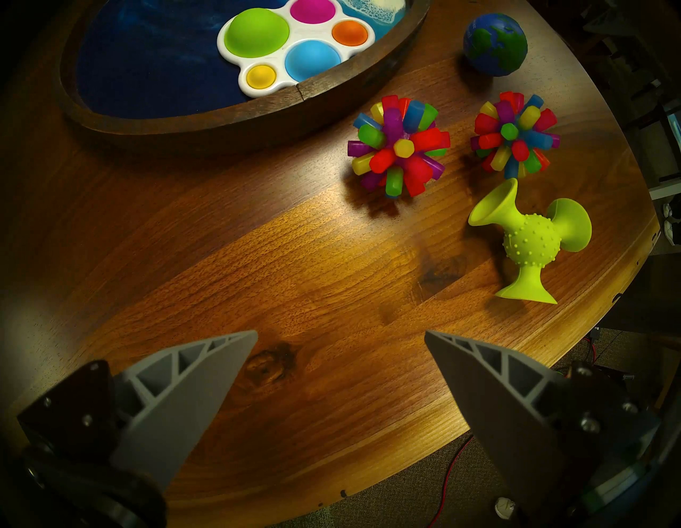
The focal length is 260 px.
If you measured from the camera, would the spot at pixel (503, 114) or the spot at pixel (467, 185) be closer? spot at pixel (503, 114)
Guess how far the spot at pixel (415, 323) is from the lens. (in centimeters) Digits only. 22.0
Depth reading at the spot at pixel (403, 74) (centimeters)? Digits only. 23.0
